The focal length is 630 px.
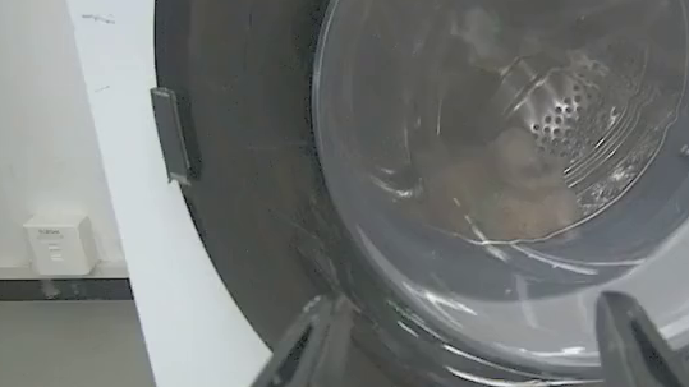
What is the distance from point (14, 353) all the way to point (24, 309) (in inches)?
5.20

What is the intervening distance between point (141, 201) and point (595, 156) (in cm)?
34.2

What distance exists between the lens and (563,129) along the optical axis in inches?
18.51

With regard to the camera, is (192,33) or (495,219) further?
(495,219)

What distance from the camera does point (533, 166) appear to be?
0.48 metres

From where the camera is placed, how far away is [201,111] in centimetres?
43.4

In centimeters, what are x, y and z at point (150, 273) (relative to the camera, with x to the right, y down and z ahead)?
(-14.7, 6.4, 51.5)

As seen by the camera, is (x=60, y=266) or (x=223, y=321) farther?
(x=60, y=266)

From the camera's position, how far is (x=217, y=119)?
43.8 cm

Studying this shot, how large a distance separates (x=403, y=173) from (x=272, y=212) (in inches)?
4.12

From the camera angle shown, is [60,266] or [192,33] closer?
[192,33]

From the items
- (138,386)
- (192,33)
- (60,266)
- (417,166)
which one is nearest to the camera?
(192,33)

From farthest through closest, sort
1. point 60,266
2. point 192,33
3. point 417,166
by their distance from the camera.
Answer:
point 60,266
point 417,166
point 192,33

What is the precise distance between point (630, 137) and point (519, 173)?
0.299ft

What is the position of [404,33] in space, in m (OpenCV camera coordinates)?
(0.043, -0.111, 0.454)

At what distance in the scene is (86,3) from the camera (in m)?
0.45

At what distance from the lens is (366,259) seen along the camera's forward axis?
1.607ft

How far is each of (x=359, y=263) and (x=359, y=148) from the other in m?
0.09

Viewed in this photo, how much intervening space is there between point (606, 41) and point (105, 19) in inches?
13.22

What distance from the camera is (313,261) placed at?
47.5 cm

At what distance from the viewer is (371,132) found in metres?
0.48

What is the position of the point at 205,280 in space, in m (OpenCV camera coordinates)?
(-0.106, 0.069, 0.512)

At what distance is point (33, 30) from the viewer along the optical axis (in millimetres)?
1037
